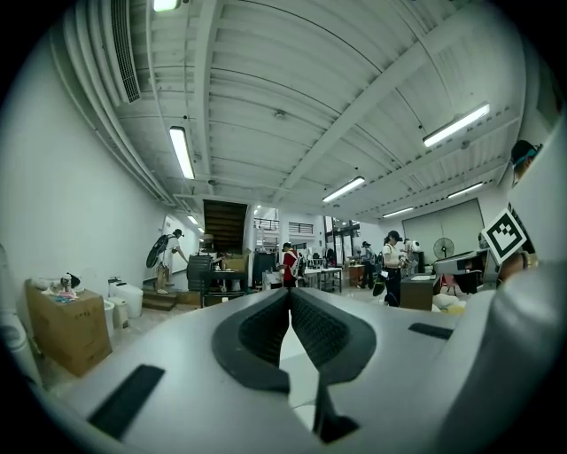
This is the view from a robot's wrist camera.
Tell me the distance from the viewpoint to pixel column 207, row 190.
It's about 314.4 centimeters away.
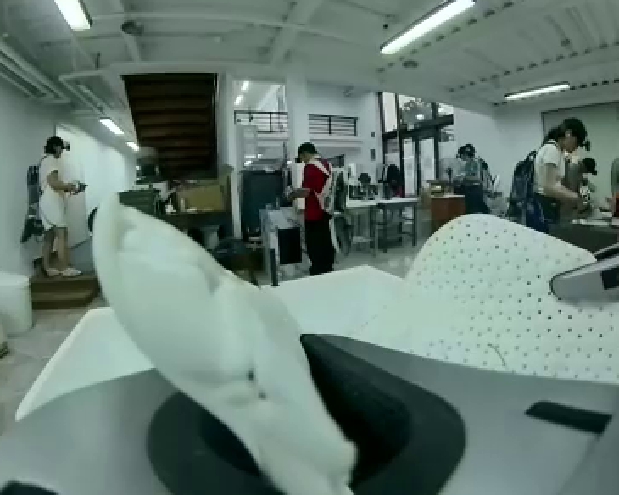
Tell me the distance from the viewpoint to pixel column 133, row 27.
It's about 133.8 centimeters away.
